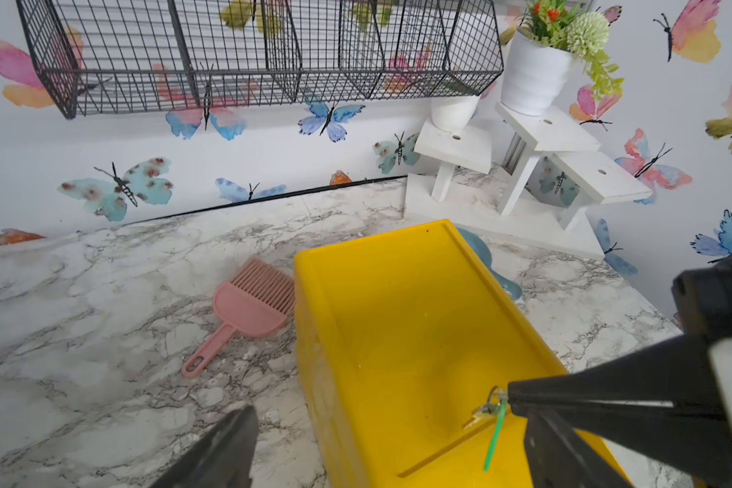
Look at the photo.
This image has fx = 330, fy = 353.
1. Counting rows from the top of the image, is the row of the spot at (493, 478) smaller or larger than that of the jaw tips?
larger
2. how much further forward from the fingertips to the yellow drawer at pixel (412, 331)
15.3 centimeters
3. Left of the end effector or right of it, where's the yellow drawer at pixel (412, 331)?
right
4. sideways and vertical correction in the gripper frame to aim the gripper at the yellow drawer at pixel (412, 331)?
2.0 centimeters right and 10.6 centimeters down
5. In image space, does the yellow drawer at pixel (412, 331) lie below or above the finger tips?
above
